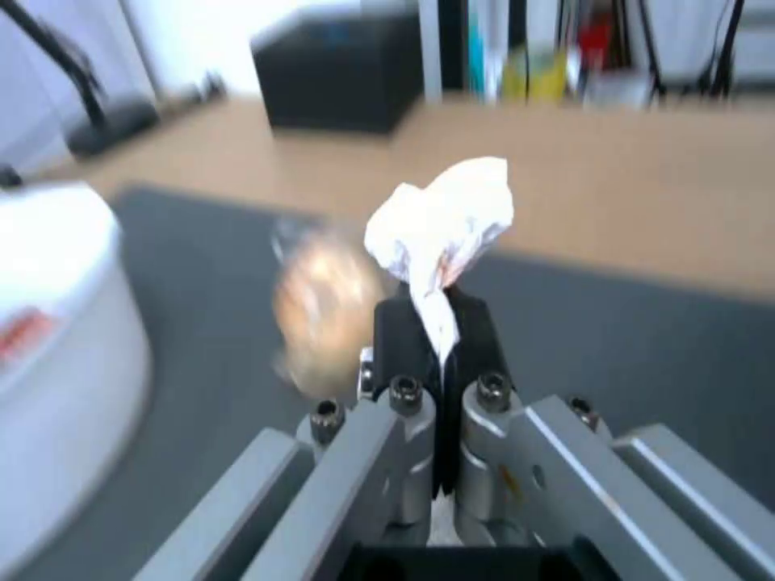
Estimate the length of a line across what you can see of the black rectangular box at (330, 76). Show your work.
Actual size ≈ 21.8 cm
Endpoints: (260, 81), (421, 71)
Size in the image = √((421 - 260)² + (81 - 71)²) = 161 px
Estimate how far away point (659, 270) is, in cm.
27.8
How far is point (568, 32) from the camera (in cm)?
179.1
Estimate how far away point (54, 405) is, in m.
0.211
